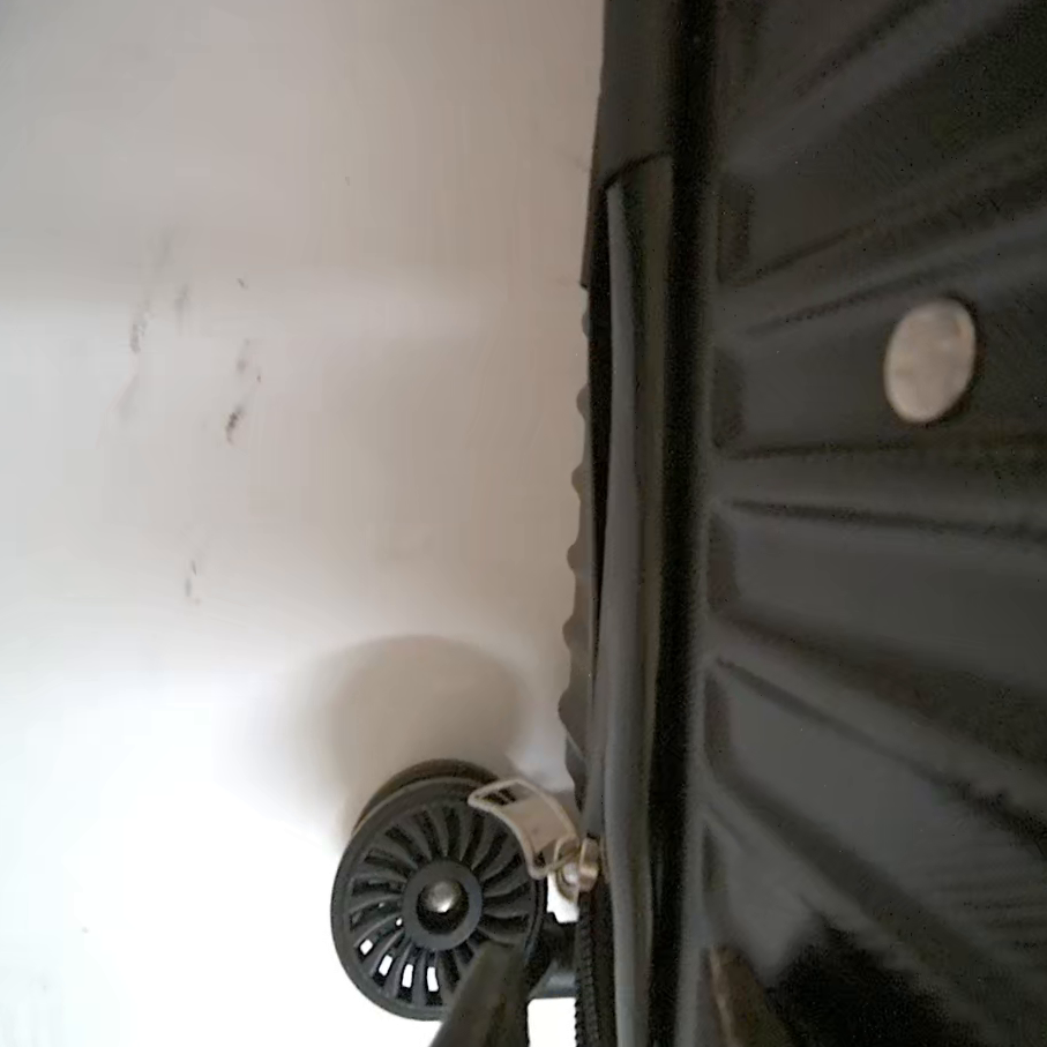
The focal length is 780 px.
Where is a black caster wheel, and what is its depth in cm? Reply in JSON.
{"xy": [436, 894], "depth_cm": 19.8}
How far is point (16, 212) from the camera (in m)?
0.186
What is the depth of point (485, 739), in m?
0.231
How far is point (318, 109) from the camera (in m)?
0.203
